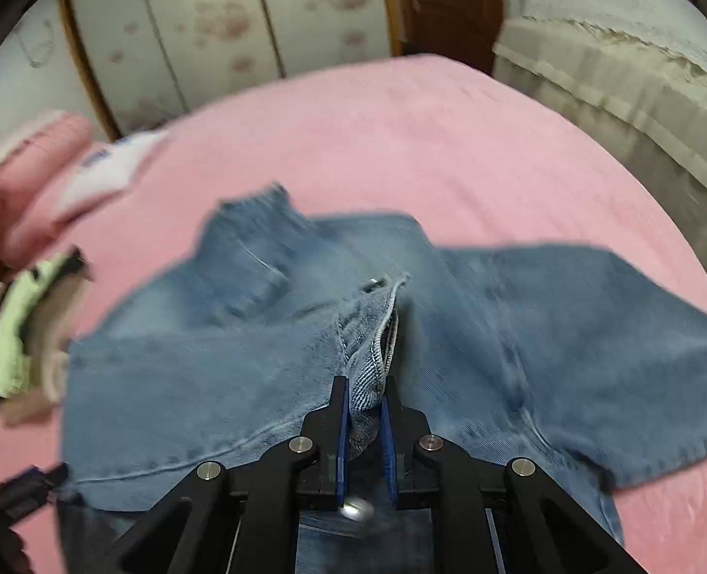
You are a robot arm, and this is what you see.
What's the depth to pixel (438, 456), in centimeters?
approx. 6.5 cm
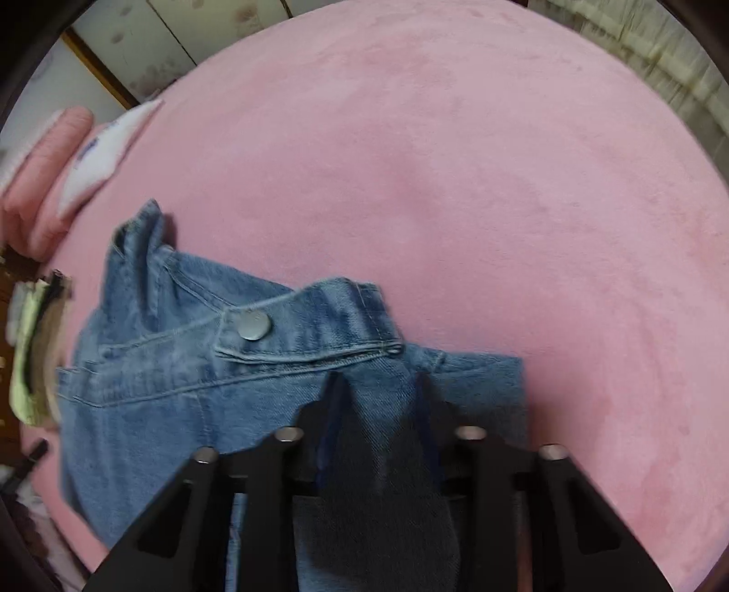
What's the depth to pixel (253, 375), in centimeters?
approx. 23.3 cm
